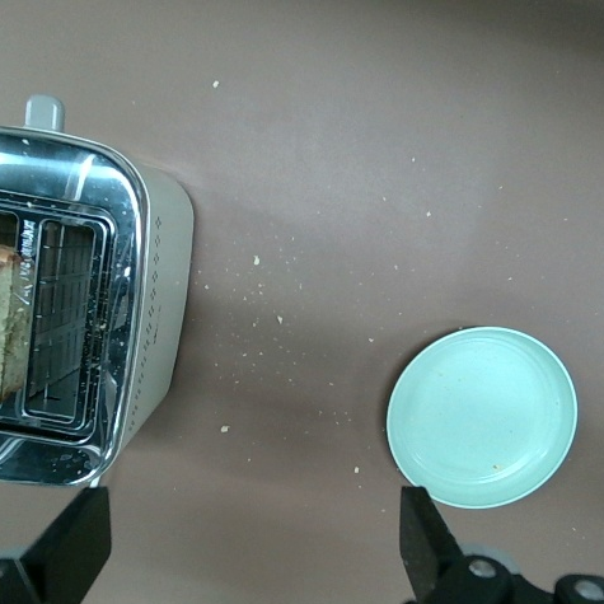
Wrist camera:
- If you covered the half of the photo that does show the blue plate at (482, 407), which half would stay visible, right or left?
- Left
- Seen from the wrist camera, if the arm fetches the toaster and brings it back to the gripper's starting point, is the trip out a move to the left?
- Yes
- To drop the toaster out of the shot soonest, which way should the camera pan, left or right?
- Right
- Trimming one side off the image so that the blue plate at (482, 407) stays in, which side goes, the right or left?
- Left
